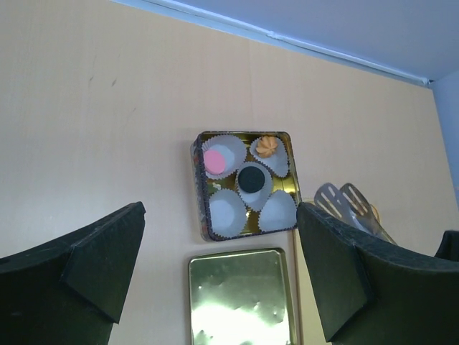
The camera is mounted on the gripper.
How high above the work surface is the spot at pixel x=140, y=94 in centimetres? Its height is 0.0 cm.
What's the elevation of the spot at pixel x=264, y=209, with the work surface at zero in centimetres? It's 3.0 cm up.
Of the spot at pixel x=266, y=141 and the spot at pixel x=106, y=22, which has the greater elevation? The spot at pixel x=266, y=141 is higher.
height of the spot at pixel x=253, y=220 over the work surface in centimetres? Its height is 3.1 cm.
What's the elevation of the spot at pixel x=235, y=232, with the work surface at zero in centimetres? Its height is 3.2 cm.
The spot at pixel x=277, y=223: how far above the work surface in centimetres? Its height is 3.0 cm.
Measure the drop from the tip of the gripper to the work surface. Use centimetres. I'd estimate 30.5 cm.
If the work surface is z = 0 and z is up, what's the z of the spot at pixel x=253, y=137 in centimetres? It's 3.0 cm up.
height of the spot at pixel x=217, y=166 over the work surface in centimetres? It's 2.2 cm up.
